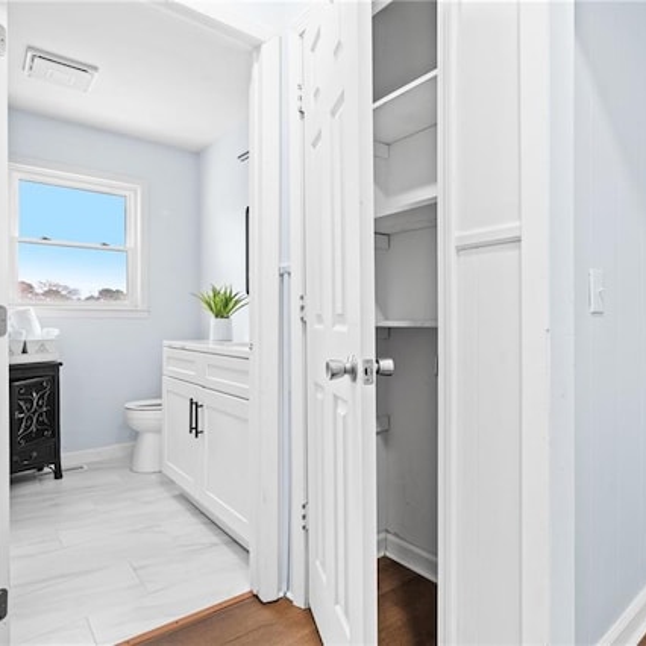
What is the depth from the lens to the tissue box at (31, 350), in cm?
302.7
